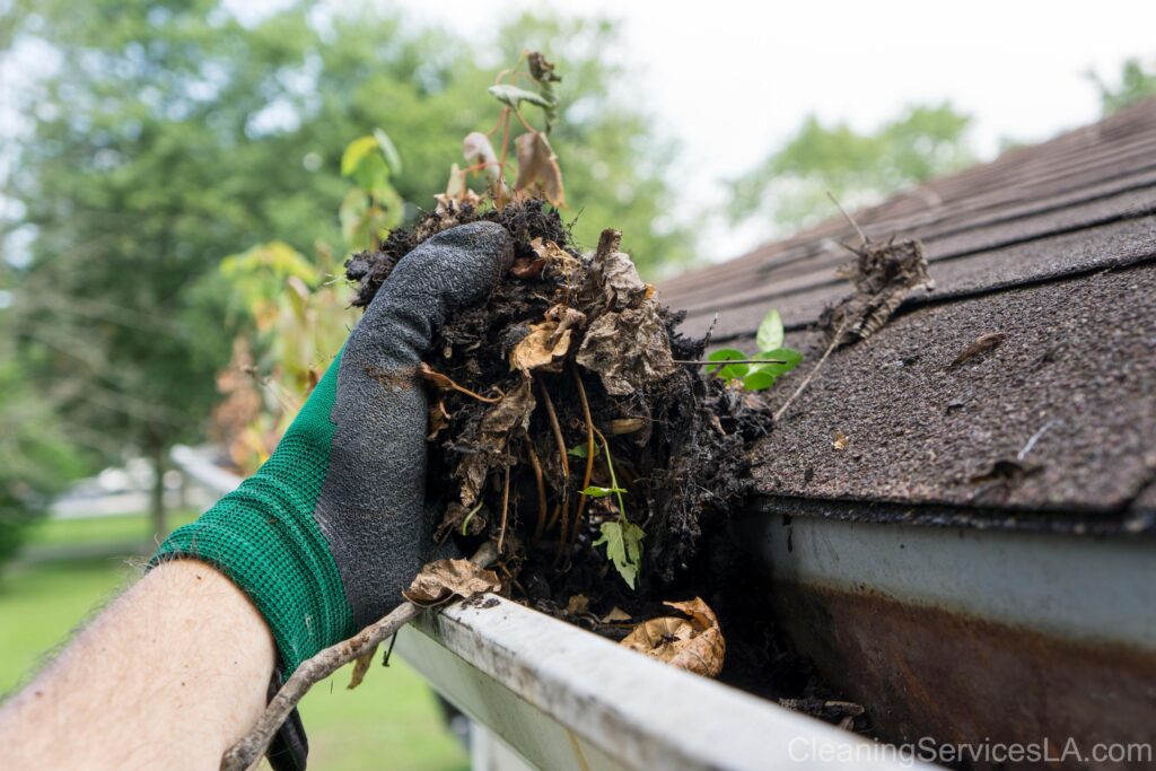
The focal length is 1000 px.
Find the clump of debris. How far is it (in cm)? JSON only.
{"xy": [605, 423], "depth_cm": 40.8}
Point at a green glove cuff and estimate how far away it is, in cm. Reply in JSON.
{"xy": [281, 536], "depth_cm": 38.3}
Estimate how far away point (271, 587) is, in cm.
37.2
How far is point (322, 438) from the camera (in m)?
0.40
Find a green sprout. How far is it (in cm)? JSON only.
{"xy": [619, 528], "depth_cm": 39.6}
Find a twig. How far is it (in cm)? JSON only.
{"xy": [587, 455], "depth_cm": 39.9}
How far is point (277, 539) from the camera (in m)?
0.38
